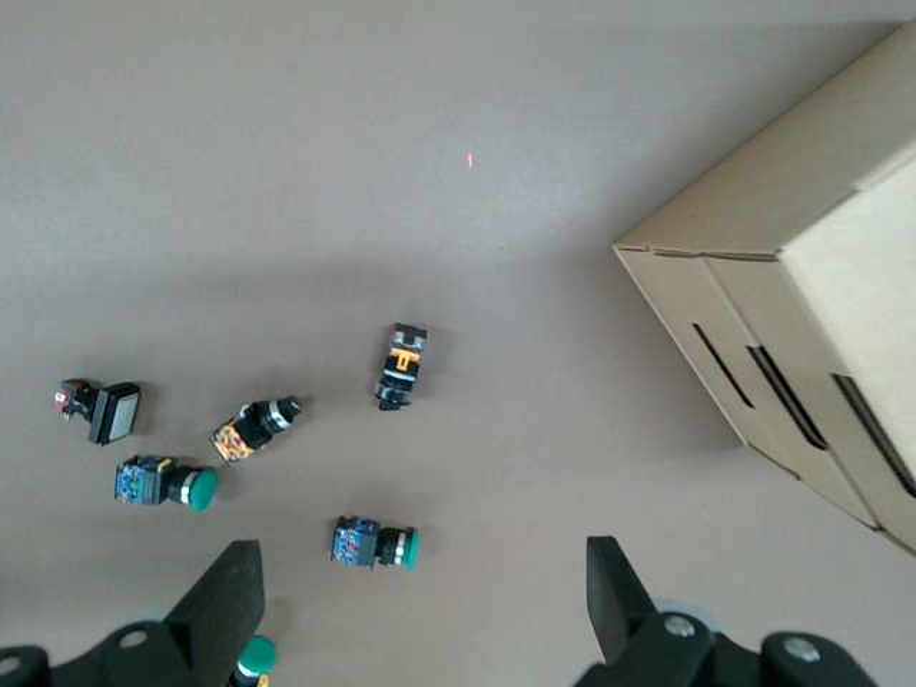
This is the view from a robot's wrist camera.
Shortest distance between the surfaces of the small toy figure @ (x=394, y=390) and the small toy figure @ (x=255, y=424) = 7cm
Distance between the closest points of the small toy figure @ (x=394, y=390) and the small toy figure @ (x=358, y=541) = 11cm
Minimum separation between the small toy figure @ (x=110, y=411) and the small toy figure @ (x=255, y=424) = 7cm
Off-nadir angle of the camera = 11°
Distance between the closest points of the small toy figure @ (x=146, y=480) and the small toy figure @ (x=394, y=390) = 16cm
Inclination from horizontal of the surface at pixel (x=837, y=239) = 4°
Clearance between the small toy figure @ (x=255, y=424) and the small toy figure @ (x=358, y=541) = 10cm
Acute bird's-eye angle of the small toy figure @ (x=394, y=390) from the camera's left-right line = 75°
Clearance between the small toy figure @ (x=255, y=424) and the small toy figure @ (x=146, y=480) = 2cm
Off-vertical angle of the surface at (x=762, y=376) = 0°
